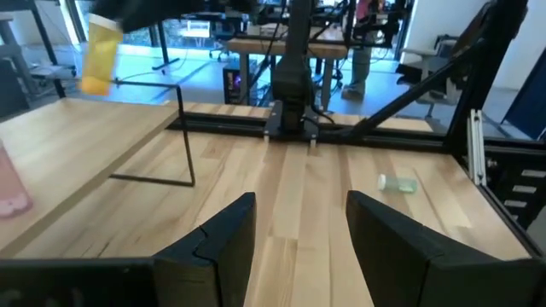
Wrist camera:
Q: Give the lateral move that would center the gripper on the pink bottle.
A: Left: 21.9 centimeters.
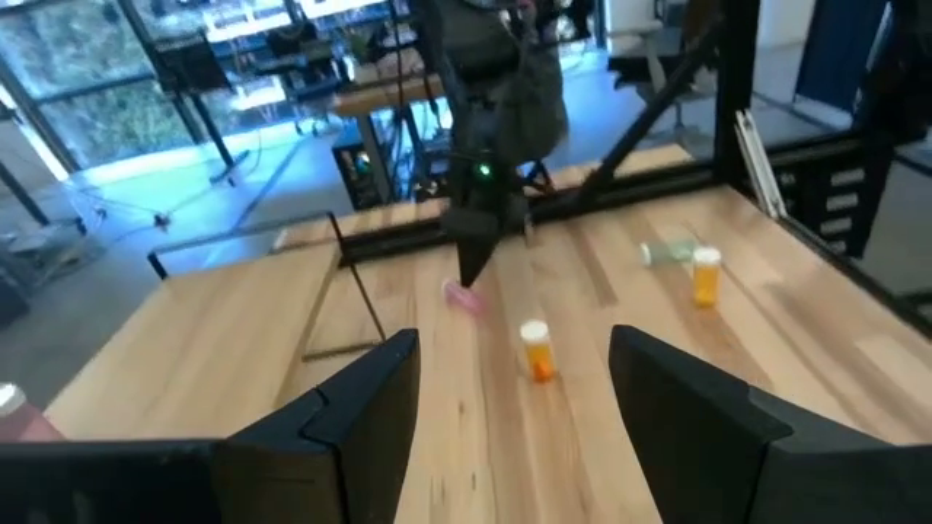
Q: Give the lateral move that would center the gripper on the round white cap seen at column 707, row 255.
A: Right: 23.3 centimeters.
